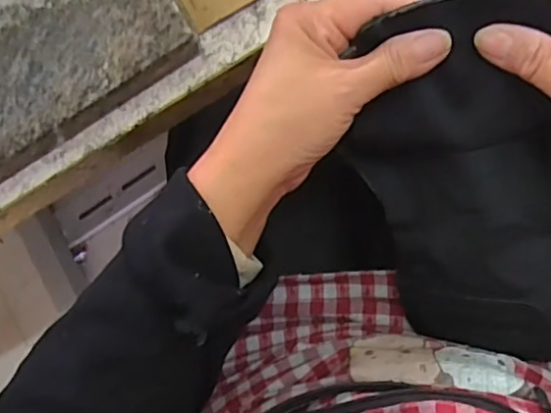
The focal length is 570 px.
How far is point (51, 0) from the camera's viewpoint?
0.33 meters

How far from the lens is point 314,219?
1.483ft

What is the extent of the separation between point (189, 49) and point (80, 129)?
3.20 inches

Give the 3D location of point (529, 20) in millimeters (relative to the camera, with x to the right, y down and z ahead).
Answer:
(122, -89, 271)

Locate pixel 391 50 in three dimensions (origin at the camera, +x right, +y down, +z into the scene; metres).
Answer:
(0.059, -0.078, 0.285)

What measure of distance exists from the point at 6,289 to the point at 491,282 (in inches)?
48.41

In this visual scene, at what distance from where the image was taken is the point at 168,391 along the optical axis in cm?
28.5

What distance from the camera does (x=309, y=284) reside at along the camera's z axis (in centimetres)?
40.5

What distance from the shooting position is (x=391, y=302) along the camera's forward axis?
38.7 cm

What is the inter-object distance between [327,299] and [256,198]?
133 millimetres

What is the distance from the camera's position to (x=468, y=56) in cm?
29.0

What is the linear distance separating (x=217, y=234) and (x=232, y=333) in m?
0.07

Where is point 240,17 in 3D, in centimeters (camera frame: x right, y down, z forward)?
(-2.0, -10.9, 33.1)

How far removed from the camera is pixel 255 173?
28.6cm

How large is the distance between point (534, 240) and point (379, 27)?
0.488 ft

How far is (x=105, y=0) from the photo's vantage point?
0.32 m

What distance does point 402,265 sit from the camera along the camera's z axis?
366mm
